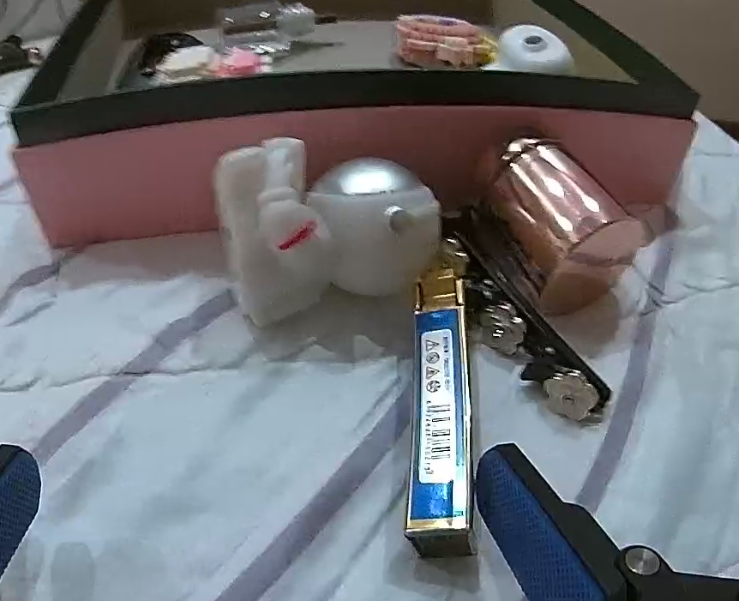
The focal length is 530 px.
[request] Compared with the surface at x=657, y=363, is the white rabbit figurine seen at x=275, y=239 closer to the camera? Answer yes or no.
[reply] Yes
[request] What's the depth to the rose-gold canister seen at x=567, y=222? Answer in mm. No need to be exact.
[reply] 153 millimetres from the camera.
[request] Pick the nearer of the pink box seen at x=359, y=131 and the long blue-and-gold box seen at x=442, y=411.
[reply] the long blue-and-gold box
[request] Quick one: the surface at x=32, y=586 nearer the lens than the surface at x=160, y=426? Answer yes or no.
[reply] Yes
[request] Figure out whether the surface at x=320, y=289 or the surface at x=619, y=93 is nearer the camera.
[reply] Closer: the surface at x=320, y=289
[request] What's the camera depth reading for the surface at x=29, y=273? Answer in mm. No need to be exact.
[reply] Maybe 157 millimetres.
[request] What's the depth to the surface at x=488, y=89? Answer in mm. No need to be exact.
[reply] The surface at x=488, y=89 sits about 166 millimetres away.
